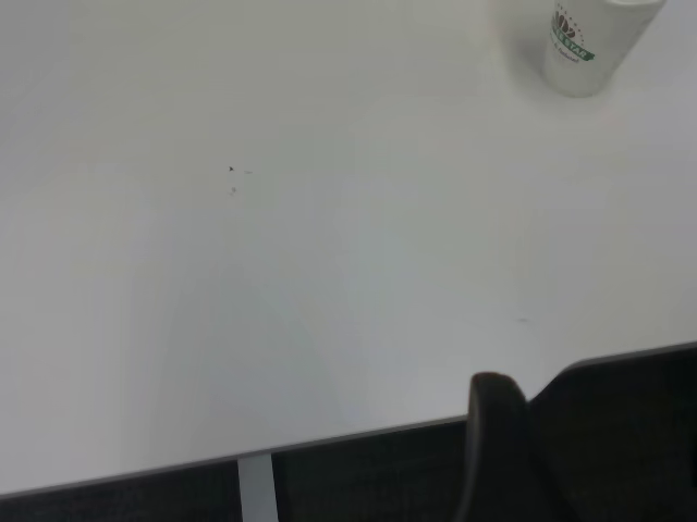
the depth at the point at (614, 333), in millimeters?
504 mm.
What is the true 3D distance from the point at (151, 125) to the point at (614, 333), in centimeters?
42.0 cm.
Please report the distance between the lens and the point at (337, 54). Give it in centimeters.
62.3 cm.
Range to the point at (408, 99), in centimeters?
60.0 cm.
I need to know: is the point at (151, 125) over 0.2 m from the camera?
Yes.
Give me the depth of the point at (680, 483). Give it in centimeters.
132.6 cm.
